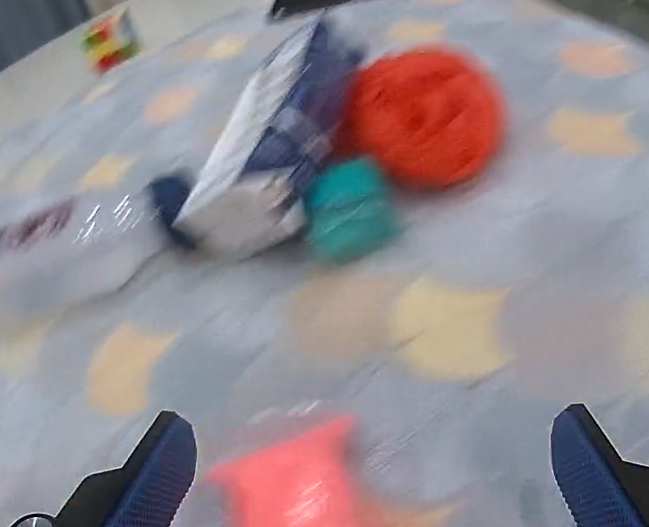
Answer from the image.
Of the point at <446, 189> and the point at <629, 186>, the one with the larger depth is the point at <446, 189>.
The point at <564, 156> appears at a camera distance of 259 mm.
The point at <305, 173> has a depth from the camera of 246 mm.
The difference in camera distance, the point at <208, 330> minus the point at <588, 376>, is 73 mm.
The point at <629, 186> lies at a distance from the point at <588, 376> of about 109 mm.
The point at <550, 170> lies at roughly 254 mm from the camera.
